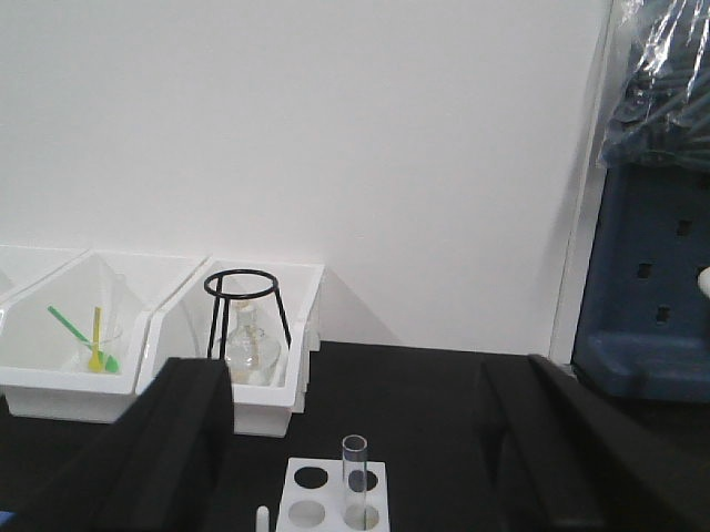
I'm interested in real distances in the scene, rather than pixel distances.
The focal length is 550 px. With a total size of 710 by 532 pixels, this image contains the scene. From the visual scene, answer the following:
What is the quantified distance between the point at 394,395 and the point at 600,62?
0.45m

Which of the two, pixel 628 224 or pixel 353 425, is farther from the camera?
pixel 628 224

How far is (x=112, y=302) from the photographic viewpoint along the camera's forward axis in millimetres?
733

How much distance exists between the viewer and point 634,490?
0.229ft

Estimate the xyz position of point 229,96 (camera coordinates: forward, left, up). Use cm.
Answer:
(66.7, 14.9, 18.6)

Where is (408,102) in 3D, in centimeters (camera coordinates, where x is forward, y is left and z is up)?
(65.7, -6.8, 17.7)

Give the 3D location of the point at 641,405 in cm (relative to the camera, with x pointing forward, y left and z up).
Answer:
(63.8, -33.6, -18.0)

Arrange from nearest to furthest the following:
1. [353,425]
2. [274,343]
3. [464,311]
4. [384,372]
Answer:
1. [353,425]
2. [274,343]
3. [384,372]
4. [464,311]

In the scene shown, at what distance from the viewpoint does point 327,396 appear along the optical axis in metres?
0.63

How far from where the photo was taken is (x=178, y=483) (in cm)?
7.6

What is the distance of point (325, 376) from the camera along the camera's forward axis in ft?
2.21

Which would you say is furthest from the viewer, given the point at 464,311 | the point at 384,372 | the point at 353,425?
the point at 464,311

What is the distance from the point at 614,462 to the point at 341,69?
626mm

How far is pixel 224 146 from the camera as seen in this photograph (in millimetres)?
686

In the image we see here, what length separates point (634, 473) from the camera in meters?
0.07

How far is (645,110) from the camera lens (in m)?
0.56

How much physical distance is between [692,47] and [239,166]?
0.52 meters

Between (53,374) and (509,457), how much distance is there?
555 millimetres

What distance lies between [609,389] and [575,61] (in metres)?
0.38

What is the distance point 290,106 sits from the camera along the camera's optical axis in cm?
66.6

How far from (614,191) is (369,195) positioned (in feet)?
0.95

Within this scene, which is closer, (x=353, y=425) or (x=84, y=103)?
(x=353, y=425)

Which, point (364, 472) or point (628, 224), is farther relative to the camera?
point (628, 224)
